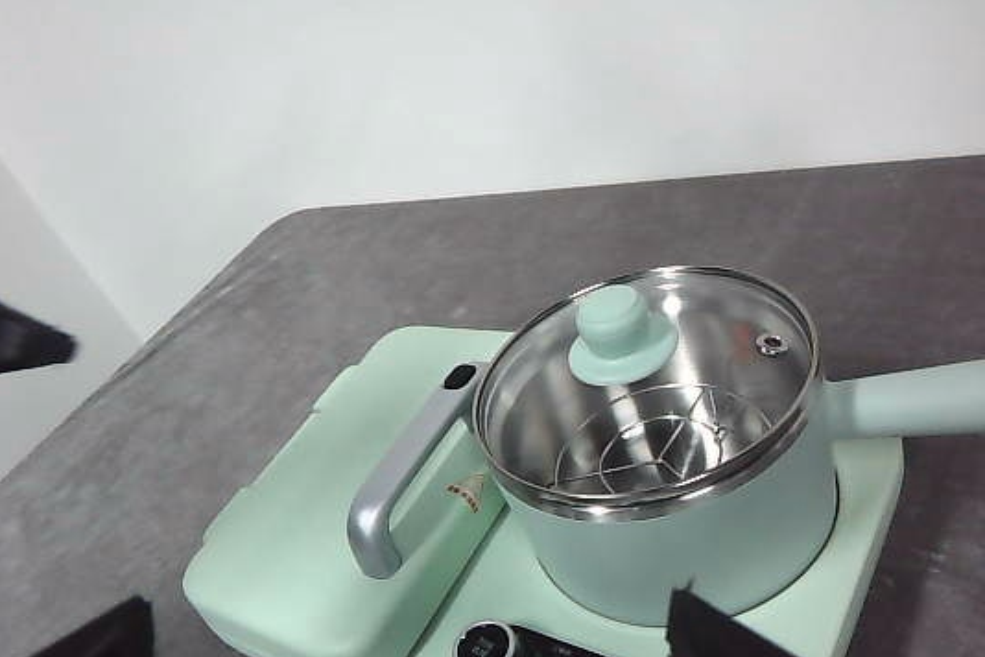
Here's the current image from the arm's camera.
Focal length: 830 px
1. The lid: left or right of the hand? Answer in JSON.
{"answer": "right"}
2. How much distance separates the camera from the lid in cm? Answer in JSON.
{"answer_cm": 36.5}
